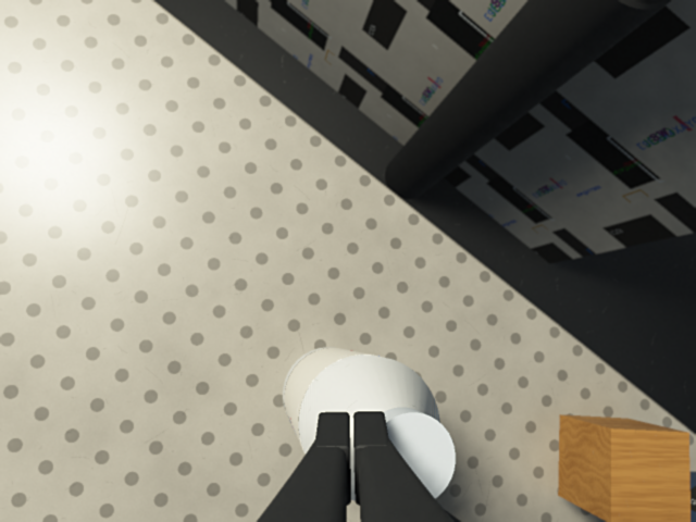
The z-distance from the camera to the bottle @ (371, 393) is 8.2 in.
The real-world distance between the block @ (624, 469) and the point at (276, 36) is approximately 36.8 in.
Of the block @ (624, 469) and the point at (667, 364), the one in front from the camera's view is the block @ (624, 469).
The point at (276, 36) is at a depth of 39.8 in.
